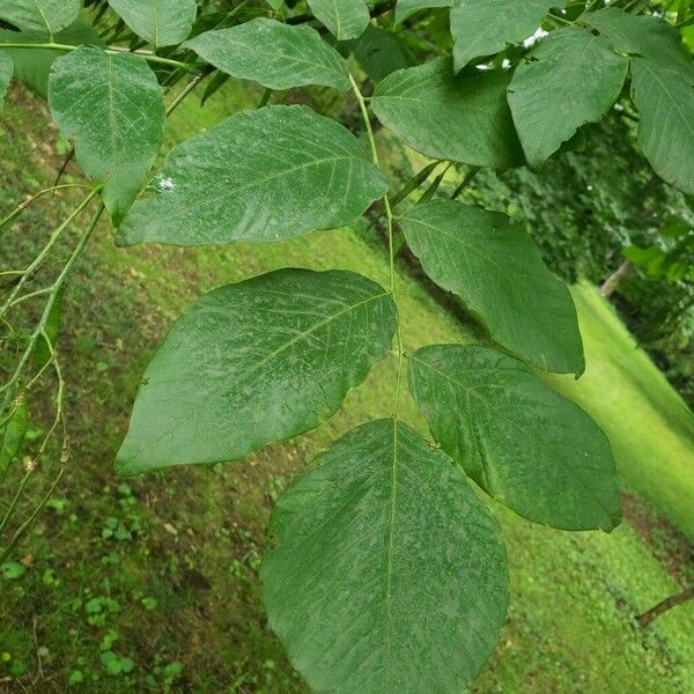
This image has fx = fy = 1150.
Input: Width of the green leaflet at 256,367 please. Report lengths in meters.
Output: 0.052 meters
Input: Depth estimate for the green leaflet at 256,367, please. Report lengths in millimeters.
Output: 362 millimeters
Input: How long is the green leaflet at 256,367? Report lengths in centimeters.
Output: 10.0 centimeters
